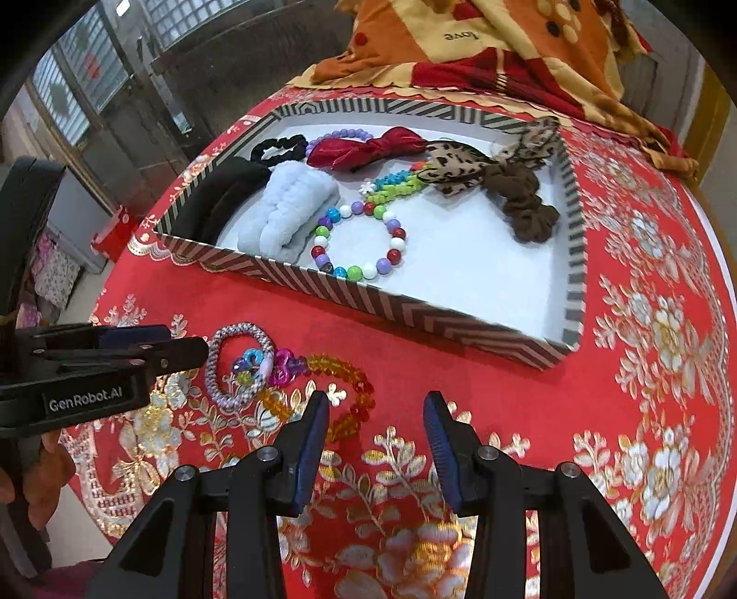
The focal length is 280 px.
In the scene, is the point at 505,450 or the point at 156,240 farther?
the point at 156,240

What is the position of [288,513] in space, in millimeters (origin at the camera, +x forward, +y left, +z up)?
(64, 23, -52)

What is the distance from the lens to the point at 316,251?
0.593 feet

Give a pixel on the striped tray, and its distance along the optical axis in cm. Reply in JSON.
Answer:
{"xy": [414, 317], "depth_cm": 14.2}

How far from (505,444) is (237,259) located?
191mm

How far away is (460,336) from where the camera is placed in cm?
14.1

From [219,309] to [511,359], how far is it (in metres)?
0.196

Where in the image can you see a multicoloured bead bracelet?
(359, 243)

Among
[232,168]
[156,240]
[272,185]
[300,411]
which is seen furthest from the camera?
[156,240]

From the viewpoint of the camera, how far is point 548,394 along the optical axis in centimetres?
13.4

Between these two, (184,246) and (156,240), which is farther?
(156,240)

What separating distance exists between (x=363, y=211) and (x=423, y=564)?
0.748 feet

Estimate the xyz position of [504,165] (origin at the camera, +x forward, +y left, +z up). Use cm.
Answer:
(18.1, -10.6, 12.8)

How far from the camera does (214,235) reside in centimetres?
21.0

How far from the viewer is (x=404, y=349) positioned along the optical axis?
0.157m

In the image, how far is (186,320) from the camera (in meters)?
0.190

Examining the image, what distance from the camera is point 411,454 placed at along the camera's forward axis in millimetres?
133

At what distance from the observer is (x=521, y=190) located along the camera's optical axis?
16.2cm

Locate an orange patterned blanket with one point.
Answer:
[484,41]

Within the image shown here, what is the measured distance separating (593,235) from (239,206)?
0.314 meters
